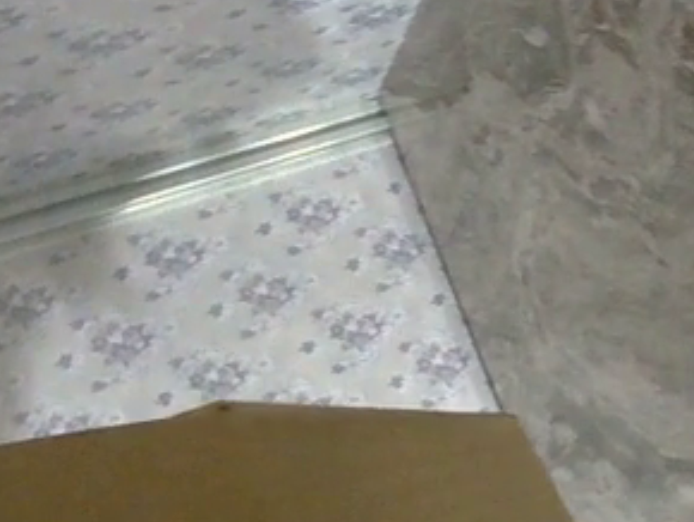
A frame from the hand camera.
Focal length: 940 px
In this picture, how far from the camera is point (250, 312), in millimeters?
865mm
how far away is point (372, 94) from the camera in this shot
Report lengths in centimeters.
87.7cm
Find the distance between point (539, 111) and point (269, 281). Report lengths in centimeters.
37.3cm
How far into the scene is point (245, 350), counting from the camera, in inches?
33.7in
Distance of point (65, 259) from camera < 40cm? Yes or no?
no
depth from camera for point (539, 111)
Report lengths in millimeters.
572mm
